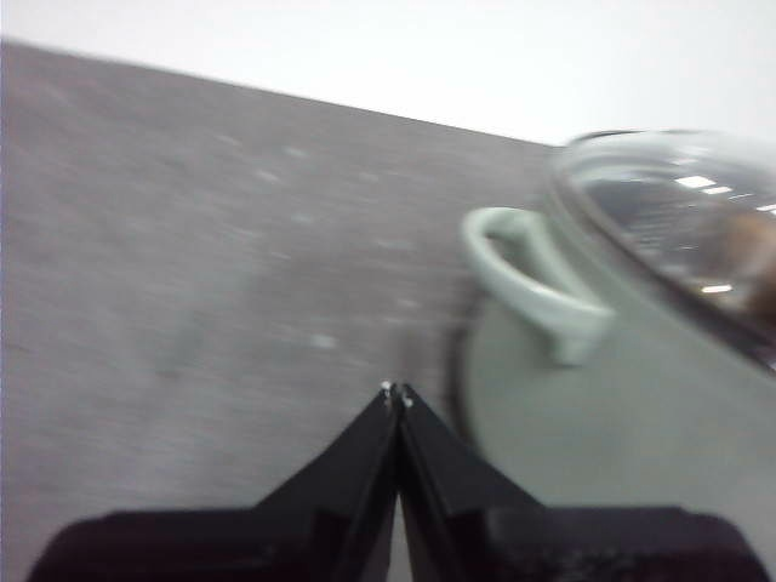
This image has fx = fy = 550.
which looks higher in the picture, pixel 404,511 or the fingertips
the fingertips
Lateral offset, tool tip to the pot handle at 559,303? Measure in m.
0.054 metres to the right
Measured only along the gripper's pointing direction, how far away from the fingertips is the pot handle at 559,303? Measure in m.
0.057 metres
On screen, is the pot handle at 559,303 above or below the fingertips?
above
